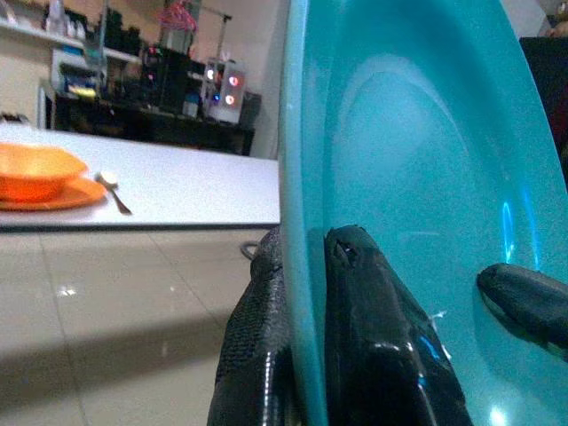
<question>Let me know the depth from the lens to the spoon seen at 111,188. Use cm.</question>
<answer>Depth: 67.4 cm.</answer>
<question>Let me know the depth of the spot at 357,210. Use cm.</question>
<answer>Depth: 10.6 cm.</answer>
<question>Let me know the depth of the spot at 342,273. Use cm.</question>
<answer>Depth: 7.0 cm.</answer>
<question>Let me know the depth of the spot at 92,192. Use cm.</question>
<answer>Depth: 62.0 cm.</answer>
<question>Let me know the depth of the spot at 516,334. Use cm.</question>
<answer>Depth: 14.2 cm.</answer>
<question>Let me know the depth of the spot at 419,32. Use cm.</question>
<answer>Depth: 13.8 cm.</answer>
